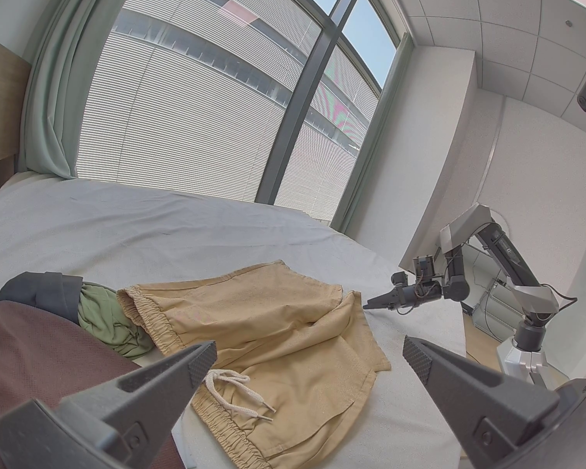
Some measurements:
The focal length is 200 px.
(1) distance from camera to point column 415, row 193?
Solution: 1.9 metres.
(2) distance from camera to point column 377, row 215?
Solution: 2.1 metres.
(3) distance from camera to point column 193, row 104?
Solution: 1.0 metres.
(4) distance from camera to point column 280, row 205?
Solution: 1.8 metres.
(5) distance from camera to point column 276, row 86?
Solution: 1.3 metres.
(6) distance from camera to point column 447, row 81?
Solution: 1.5 metres.
